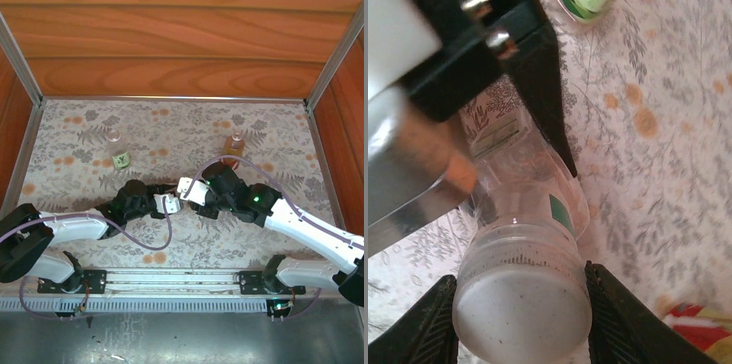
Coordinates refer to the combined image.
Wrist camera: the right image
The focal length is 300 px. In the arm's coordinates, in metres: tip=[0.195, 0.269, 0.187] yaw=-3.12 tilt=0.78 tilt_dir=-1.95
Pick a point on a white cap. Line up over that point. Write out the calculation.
White cap: pixel (520, 304)
Spot straight below the gripper: (520, 283)
Gap right in the image: about -0.006 m
Gap up in the image: about -0.004 m
Image right, in the arm's axes = (cos(yaw), sin(yaw)) = (cos(-3.12), sin(-3.12)) = (-1.000, -0.022)
Image up, in the arm's axes = (-sin(yaw), cos(yaw)) = (0.022, -1.000)
Move = gap right * image right + gap up * image up = -0.006 * (-1.000, -0.022) + (-0.004) * (0.022, -1.000) = (0.006, 0.004) m
Goal = tip + move = (0.195, 0.269) + (0.006, 0.004) = (0.201, 0.273) m
Length of the move = sqrt(0.006^2 + 0.004^2) = 0.007 m
Lined up to begin with (within 0.02 m)? 0.007 < 0.02, so yes
